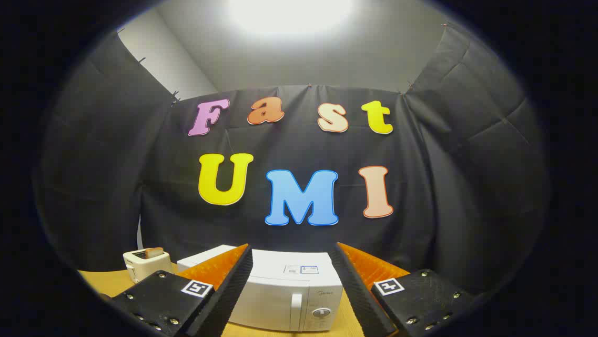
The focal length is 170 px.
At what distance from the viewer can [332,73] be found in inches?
75.76

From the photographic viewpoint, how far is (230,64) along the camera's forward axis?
1.87 metres

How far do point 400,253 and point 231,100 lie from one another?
1.48 meters

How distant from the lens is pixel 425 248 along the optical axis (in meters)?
0.58

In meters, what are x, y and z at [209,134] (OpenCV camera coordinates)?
(-0.556, -0.255, 0.958)

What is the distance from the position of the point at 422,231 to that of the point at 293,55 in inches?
93.56

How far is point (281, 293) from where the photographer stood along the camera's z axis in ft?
0.86

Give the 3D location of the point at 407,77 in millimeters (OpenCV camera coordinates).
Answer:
(1464, -1425, 1646)

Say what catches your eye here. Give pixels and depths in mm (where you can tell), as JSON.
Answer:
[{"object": "toaster", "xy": [147, 261]}, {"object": "closed microwave", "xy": [289, 292], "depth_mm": 263}]

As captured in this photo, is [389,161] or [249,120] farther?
[249,120]

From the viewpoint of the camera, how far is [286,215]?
766mm

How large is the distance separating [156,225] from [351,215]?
43.00 inches

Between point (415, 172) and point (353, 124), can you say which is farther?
point (353, 124)

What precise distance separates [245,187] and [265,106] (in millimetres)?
608

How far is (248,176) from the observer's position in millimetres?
844

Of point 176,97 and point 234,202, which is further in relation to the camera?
point 176,97

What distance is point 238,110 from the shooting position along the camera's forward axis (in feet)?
3.38

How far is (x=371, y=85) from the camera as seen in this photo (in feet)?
6.43
